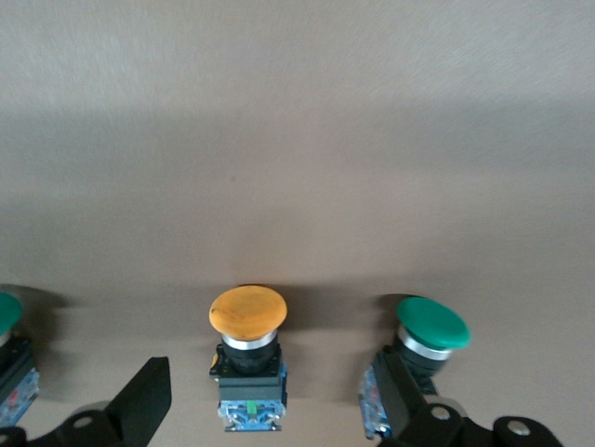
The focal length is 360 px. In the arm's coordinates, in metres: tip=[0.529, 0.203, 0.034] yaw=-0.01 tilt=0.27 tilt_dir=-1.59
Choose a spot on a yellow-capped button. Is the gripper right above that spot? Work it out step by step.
Yellow-capped button: pixel (244, 312)
Going straight down, the gripper lands at: (280, 329)
Error right in the picture ≈ -0.017 m
Error up in the picture ≈ 0.012 m
Picture right, in the arm's axes = (cos(yaw), sin(yaw)) = (cos(-0.01), sin(-0.01)) = (1.000, -0.010)
Picture up, in the arm's axes = (-sin(yaw), cos(yaw)) = (0.010, 1.000)
Move = error right × picture right + error up × picture up = -0.017 × (1.000, -0.010) + 0.012 × (0.010, 1.000) = (-0.017, 0.012) m
Target = tip + move = (0.529, 0.203) + (-0.017, 0.012) = (0.512, 0.215) m
Length of the move = √((-0.017)² + 0.012²) = 0.021 m
Lined up (within 0.02 m)? 0.021 ≥ 0.02, so no
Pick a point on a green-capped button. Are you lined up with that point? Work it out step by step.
Green-capped button: pixel (429, 320)
Going straight down, the gripper lands at: (280, 329)
Error right in the picture ≈ 0.078 m
Error up in the picture ≈ 0.004 m
Picture right, in the arm's axes = (cos(yaw), sin(yaw)) = (cos(-0.01), sin(-0.01)) = (1.000, -0.010)
Picture up, in the arm's axes = (-sin(yaw), cos(yaw)) = (0.010, 1.000)
Move = error right × picture right + error up × picture up = 0.078 × (1.000, -0.010) + 0.004 × (0.010, 1.000) = (0.078, 0.003) m
Target = tip + move = (0.529, 0.203) + (0.078, 0.003) = (0.607, 0.206) m
Length of the move = √(0.078² + 0.003²) = 0.078 m
Lined up (within 0.02 m)? 0.078 ≥ 0.02, so no
